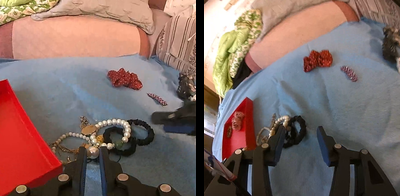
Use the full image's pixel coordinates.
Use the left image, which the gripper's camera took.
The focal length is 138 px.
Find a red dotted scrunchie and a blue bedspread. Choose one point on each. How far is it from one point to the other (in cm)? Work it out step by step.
Red dotted scrunchie: at (124, 78), depth ~ 35.1 cm
Blue bedspread: at (54, 82), depth ~ 33.8 cm
Gap across the image ~ 18.4 cm
Depth gap = 35.1 - 33.8 = 1.3 cm
Straight-line distance = sqrt(gap across the image**2 + depth gap**2) = sqrt(18.4**2 + 1.3**2) = 18.4 cm
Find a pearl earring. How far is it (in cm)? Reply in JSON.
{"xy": [93, 152], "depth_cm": 12.9}
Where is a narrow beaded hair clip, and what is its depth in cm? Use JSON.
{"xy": [157, 98], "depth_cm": 34.4}
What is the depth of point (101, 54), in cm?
60.5
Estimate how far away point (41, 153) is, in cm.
17.6
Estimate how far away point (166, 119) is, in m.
0.178
